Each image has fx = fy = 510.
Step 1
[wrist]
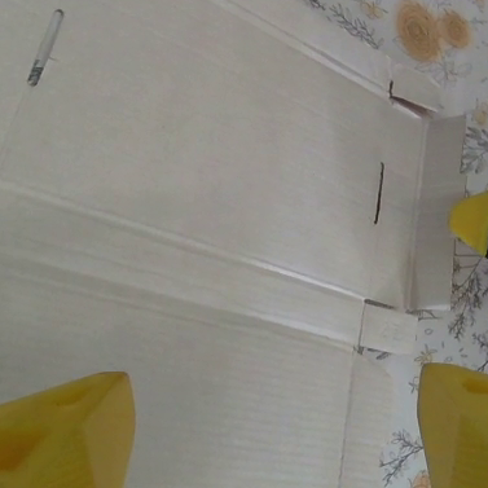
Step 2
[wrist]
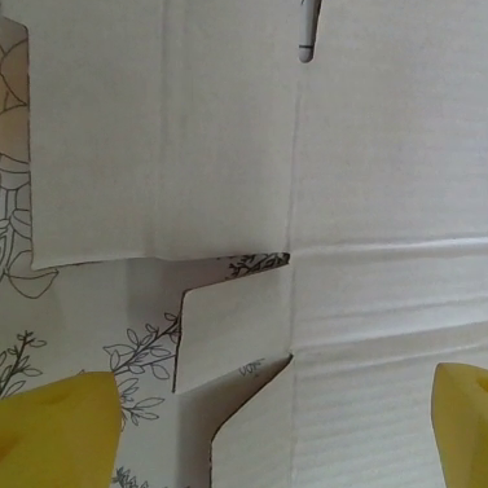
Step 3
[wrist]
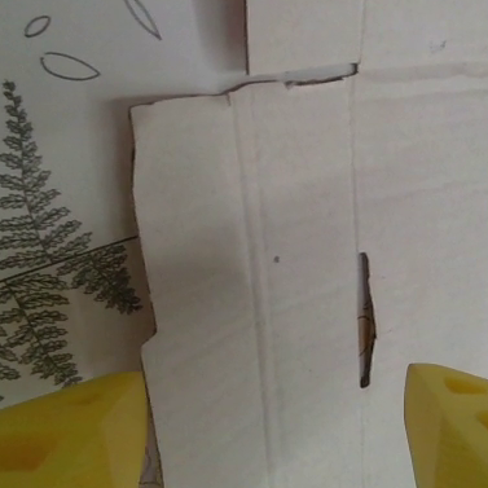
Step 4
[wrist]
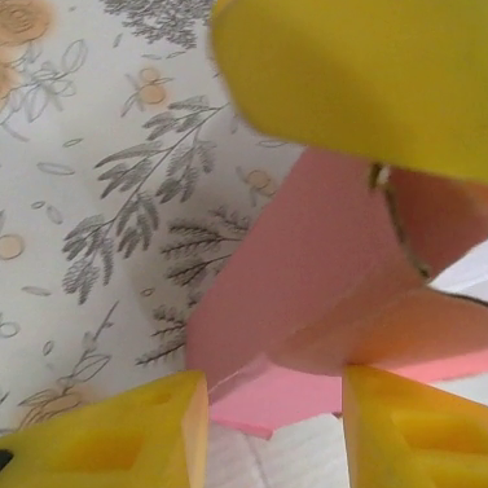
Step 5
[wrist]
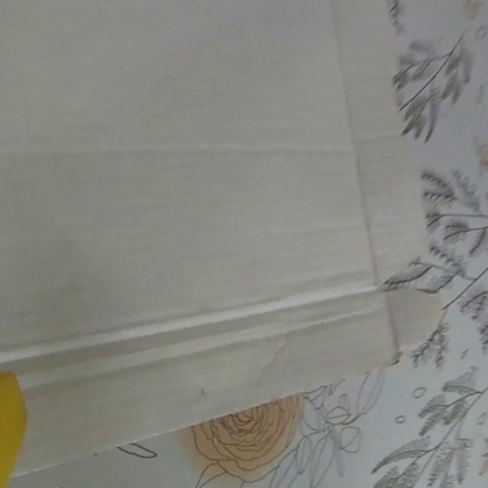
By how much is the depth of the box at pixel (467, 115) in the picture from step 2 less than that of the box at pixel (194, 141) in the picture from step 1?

11.0 centimetres

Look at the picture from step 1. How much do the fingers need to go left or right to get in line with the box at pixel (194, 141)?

3.6 centimetres to the left

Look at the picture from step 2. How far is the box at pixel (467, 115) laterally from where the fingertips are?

5.4 centimetres to the right

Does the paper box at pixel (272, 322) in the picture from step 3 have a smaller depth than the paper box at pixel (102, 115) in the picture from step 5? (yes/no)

yes

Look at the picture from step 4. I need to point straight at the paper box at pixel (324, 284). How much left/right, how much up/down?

0.8 centimetres to the right, 2.4 centimetres up

